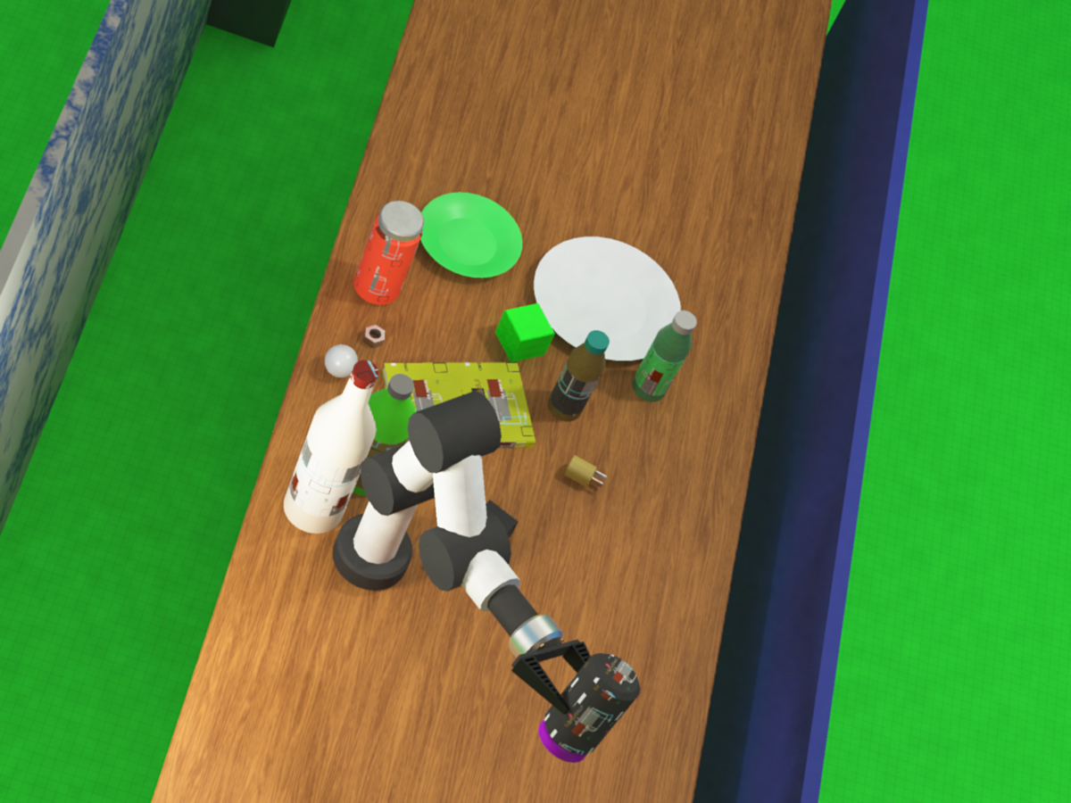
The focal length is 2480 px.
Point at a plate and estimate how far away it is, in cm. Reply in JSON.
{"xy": [605, 294], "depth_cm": 343.2}
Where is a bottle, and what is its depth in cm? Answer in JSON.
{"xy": [333, 455], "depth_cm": 294.8}
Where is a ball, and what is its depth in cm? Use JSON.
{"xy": [340, 360], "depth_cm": 320.0}
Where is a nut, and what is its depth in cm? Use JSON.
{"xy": [373, 341], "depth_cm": 326.4}
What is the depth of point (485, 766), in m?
2.966
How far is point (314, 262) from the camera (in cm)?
424.0
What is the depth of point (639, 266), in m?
3.466
